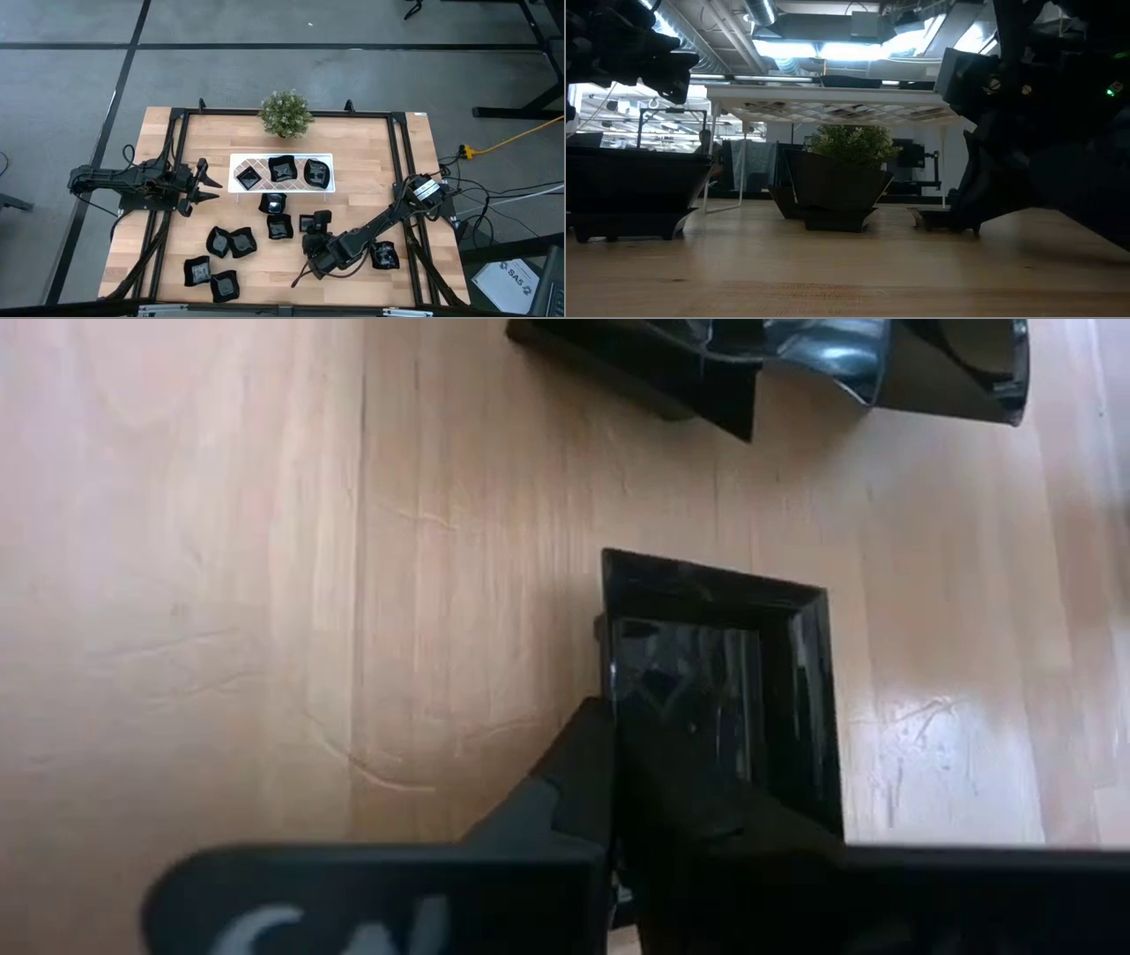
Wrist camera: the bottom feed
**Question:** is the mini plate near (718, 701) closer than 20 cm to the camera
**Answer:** yes

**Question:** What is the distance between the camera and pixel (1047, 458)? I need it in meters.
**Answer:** 0.244 m

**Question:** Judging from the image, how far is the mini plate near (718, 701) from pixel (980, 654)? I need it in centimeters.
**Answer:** 13.4 cm

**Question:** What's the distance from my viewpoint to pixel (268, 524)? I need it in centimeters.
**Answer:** 8.6 cm

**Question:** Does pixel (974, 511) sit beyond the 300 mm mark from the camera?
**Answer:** no

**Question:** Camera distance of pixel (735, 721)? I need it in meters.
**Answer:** 0.121 m

